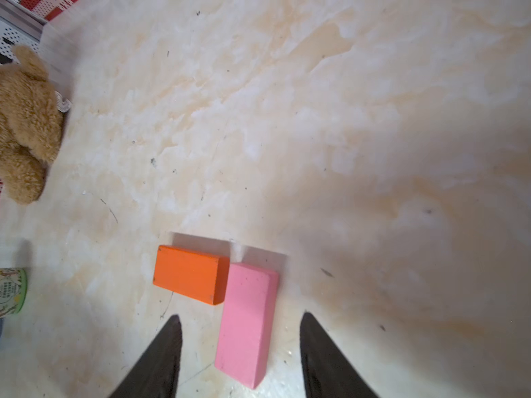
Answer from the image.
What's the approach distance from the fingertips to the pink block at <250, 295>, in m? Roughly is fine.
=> 0.04 metres
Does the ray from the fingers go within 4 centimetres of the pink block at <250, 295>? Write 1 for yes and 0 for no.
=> 1
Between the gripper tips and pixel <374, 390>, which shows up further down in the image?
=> pixel <374, 390>
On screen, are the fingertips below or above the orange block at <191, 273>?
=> below
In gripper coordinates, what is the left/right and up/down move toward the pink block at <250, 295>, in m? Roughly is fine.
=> right by 0.01 metres, down by 0.02 metres
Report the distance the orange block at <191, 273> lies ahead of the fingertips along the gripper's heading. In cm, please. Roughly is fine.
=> 6 centimetres
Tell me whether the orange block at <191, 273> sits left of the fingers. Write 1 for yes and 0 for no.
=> 1
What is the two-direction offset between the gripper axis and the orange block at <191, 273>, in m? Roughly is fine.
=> left by 0.03 metres, down by 0.03 metres
